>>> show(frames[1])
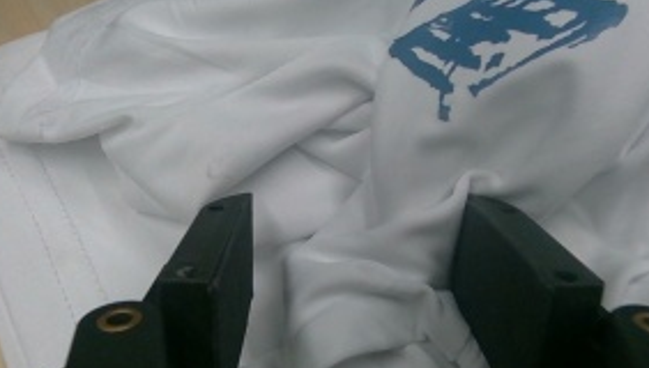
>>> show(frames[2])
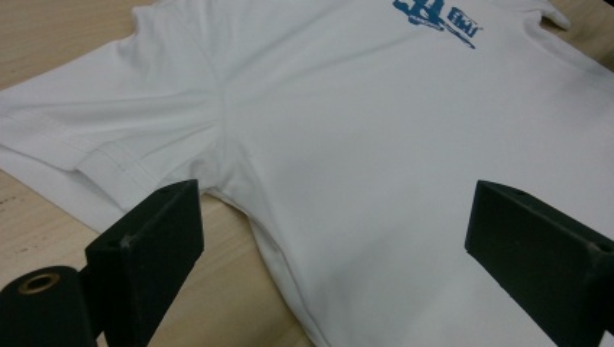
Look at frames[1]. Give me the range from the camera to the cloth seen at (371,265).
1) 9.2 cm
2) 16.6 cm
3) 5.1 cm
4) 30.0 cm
1
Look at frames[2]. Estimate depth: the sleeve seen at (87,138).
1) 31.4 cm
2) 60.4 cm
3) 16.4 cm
3
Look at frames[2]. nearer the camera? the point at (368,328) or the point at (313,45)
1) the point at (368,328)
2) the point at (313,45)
1
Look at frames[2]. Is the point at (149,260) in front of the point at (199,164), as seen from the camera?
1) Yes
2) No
1
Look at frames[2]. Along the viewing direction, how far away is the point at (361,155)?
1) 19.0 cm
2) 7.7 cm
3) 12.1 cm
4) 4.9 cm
1
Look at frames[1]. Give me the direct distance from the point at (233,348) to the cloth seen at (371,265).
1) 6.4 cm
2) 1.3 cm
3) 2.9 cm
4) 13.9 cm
3
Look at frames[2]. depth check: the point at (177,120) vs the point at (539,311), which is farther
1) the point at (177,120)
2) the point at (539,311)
1
